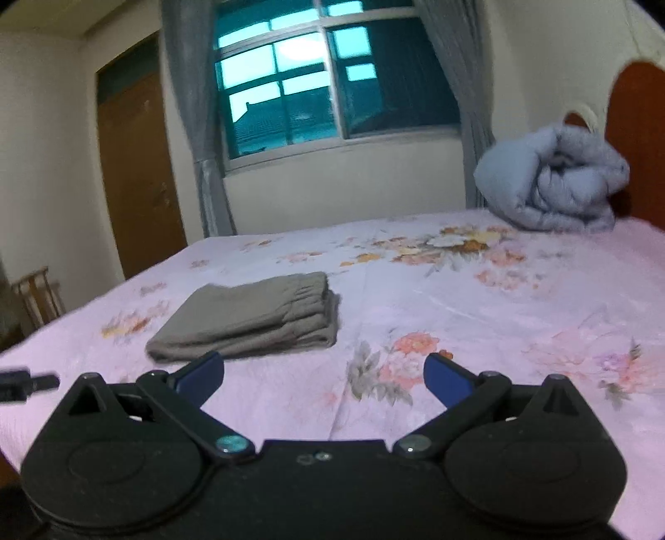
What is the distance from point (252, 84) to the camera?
1800 millimetres

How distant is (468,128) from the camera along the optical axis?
5.021 feet

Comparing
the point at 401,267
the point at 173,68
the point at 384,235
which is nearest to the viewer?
the point at 401,267

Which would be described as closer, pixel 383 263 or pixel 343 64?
pixel 383 263

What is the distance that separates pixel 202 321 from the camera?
1.552 ft

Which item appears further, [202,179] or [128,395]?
[202,179]

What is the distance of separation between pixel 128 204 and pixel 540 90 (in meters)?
3.04

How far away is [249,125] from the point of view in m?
1.91

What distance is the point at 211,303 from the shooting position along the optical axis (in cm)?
55.8

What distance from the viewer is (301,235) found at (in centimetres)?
130.6

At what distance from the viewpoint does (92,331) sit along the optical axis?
0.62 metres

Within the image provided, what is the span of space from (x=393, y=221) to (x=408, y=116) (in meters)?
0.92

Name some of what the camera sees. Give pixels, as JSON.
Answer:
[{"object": "wooden rack", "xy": [37, 299]}, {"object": "reddish headboard", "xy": [636, 137]}]

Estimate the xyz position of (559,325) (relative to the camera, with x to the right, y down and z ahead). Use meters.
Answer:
(0.329, 0.058, 0.346)

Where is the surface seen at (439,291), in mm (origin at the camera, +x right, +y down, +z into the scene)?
(204, 13, 535)

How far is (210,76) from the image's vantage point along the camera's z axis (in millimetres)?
1654

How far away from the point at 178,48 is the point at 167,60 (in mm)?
229

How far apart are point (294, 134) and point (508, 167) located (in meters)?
1.47
